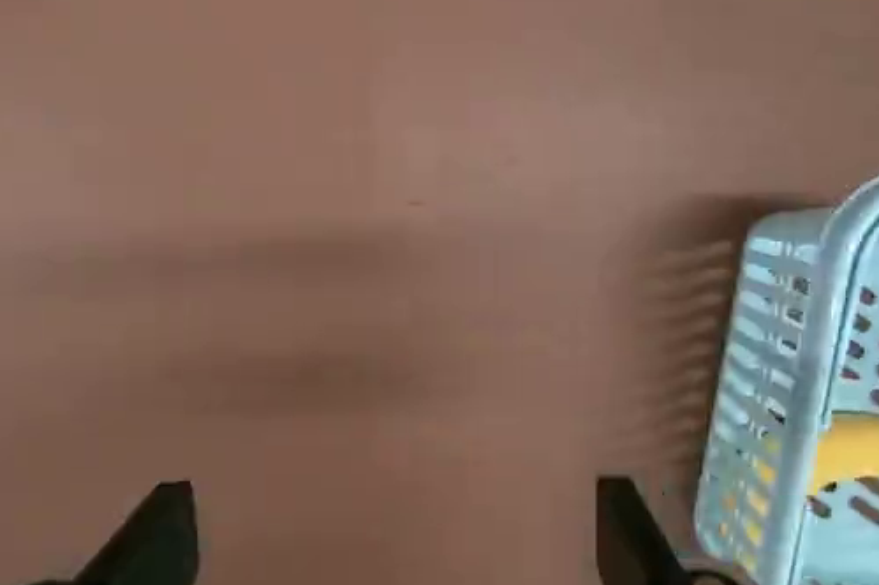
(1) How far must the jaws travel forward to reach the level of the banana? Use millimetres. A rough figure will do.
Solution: 235 mm
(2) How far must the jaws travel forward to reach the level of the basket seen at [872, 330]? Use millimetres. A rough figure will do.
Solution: 282 mm
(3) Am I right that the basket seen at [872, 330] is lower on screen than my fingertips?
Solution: no
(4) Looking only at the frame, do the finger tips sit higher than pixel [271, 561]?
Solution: yes
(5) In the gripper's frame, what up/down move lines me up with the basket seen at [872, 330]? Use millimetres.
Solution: 34 mm down
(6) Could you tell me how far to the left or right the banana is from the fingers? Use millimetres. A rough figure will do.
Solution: 257 mm right
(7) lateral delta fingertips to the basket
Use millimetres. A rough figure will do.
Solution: 288 mm right
